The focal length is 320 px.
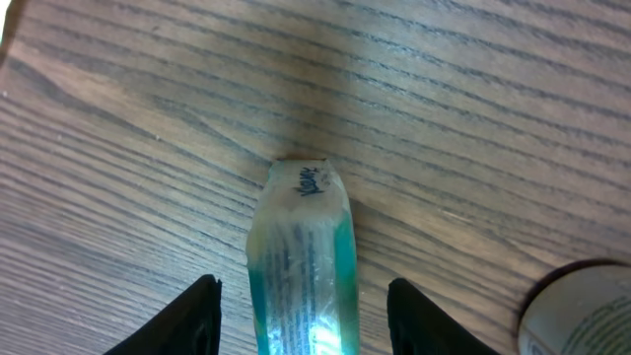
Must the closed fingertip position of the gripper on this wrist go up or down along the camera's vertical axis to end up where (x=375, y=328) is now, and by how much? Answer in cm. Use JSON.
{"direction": "down", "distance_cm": 3.6}

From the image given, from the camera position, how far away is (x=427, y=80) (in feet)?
0.38

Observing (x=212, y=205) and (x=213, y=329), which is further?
(x=212, y=205)

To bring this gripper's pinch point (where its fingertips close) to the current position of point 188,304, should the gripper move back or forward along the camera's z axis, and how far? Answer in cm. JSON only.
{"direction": "back", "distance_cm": 2.0}

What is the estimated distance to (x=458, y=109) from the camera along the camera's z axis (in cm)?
11.9

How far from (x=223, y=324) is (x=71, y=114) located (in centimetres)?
10.9

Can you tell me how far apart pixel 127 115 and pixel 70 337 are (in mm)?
113

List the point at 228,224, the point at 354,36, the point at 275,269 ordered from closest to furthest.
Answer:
the point at 275,269
the point at 354,36
the point at 228,224

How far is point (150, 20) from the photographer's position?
0.368 feet

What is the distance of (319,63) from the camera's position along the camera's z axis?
11.5 cm

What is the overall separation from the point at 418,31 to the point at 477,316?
125mm

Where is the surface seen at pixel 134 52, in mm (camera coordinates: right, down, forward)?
(-65, -45, 115)

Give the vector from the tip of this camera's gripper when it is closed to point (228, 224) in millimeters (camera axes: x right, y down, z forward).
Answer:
(-35, -15, 39)

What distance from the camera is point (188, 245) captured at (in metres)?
0.14

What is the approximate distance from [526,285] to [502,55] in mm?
99

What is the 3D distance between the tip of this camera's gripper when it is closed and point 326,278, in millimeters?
16

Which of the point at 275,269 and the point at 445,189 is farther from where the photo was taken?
the point at 445,189

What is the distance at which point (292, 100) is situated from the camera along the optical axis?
0.12m

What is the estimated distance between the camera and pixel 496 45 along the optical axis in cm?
11.3

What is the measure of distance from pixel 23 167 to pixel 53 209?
0.066 feet

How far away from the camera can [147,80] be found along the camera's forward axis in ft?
0.39

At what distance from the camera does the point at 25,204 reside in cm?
13.2

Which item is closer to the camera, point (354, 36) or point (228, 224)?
point (354, 36)

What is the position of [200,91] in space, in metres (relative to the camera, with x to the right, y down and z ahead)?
(-0.042, -0.032, 0.119)

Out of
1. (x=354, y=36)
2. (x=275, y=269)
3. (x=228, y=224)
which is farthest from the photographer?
(x=228, y=224)

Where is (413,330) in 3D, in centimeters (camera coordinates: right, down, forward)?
(2.4, 3.6, 7.4)

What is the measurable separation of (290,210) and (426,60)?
0.08 meters
